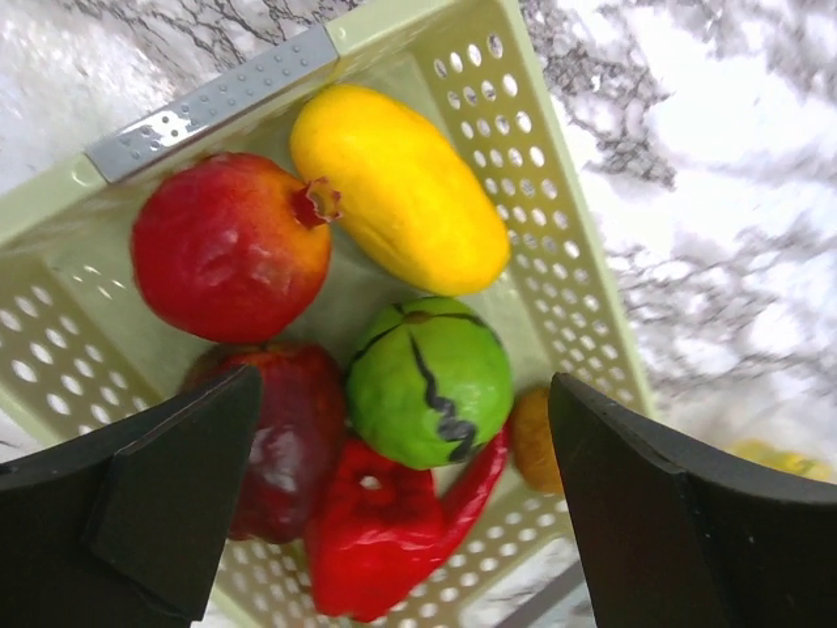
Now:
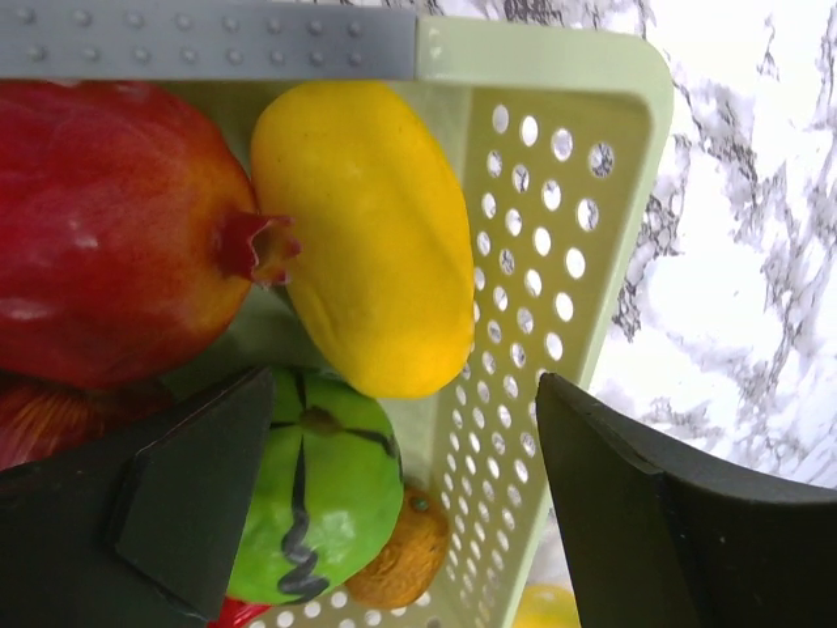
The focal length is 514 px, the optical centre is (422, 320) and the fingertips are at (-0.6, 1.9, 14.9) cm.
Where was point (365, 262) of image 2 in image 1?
[384, 186]
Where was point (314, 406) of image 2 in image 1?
[410, 312]
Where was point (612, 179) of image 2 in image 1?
[505, 50]
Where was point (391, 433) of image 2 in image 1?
[478, 315]
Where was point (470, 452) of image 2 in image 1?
[562, 323]
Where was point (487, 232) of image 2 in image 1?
[477, 149]
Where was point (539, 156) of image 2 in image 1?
[469, 73]
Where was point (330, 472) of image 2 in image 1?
[436, 342]
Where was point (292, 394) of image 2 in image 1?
[394, 312]
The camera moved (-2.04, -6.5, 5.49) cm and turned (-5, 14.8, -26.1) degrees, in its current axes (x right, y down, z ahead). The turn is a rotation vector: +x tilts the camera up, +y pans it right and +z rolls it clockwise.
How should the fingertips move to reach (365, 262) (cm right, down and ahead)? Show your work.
In image 1: (384, 186)
Lens distortion: small
Corrected for the turn = (384, 186) rotated by (5, -14.8, 26.1) degrees = (326, 98)
Disparity in y = 98 - 262 = -164 px
Pixels from centre = 98 - 320 = -222 px
Depth = (focal length * move down - pixels from centre * move ahead) / disparity = (514 * (-6.5) - (-222) * 5.49) / (-164) = (-3341 - (-1218.78)) / (-164) = -2122.22 / (-164) = 12.9 cm
Right of the camera = (x - centre x) * depth / focal length = (365 - 422) * 12.9 / 514 = -1.4 cm
Down from the camera = (y - centre y) * depth / focal length = (262 - 320) * 12.9 / 514 = -1.5 cm
From the fingertips = (right, down, depth) - fingertips = (-1.4, -1.5, 12.9) - (-0.6, 1.9, 14.9) = (-0.8, -3.4, -2.0) cm
Would closing now pinch that exact spot? no
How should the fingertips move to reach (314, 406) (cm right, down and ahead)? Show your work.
In image 1: (410, 312)
Lens distortion: small
Corrected for the turn = (410, 312) rotated by (5, -14.8, 26.1) degrees = (293, 232)
Disparity in y = 232 - 406 = -174 px
Pixels from centre = 232 - 320 = -88 px
Depth = (focal length * move down - pixels from centre * move ahead) / disparity = (514 * (-6.5) - (-88) * 5.49) / (-174) = (-3341 - (-483.12)) / (-174) = -2857.88 / (-174) = 16.4 cm
Right of the camera = (x - centre x) * depth / focal length = (314 - 422) * 16.4 / 514 = -3.4 cm
Down from the camera = (y - centre y) * depth / focal length = (406 - 320) * 16.4 / 514 = 2.7 cm
From the fingertips = (right, down, depth) - fingertips = (-3.4, 2.7, 16.4) - (-0.6, 1.9, 14.9) = (-2.8, 0.8, 1.5) cm
Would closing now pinch that exact spot? maybe
